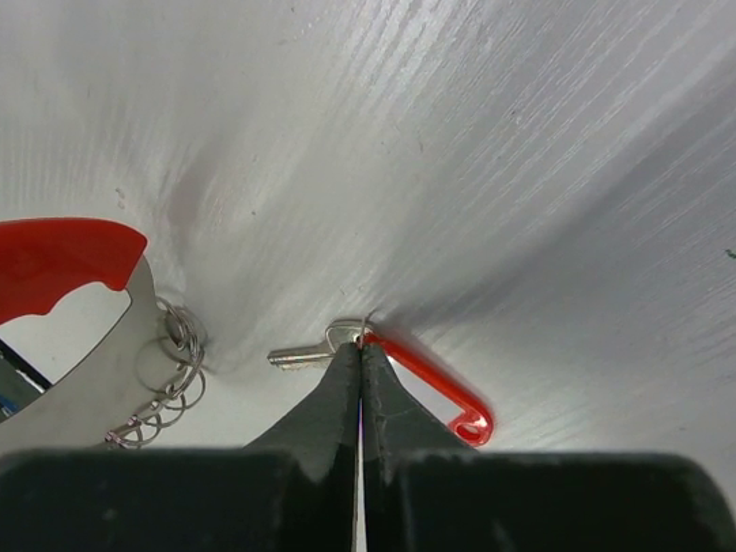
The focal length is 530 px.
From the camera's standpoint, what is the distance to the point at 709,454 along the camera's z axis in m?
0.124

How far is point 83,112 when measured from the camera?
16.5 centimetres

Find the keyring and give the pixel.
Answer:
(433, 390)

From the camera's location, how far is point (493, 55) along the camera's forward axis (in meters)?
0.101

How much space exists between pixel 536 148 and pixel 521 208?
1.4cm

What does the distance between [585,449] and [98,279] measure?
144 millimetres

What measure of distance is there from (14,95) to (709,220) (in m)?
0.204

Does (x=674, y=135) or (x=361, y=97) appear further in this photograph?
(x=361, y=97)

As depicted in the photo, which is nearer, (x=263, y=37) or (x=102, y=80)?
(x=263, y=37)

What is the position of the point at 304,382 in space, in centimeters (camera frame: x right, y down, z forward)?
(-2.2, 3.8, 18.6)

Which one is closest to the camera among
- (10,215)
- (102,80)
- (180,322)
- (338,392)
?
(338,392)

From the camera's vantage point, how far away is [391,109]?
4.58 inches

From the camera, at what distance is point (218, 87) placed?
13.5 centimetres

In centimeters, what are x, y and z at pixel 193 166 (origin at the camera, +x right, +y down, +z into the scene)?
(-5.0, -3.2, 15.4)

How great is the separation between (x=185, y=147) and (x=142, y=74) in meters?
0.022

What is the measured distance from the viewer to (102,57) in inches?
5.85

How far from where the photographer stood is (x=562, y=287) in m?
0.119

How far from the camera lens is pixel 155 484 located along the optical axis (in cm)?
3.2
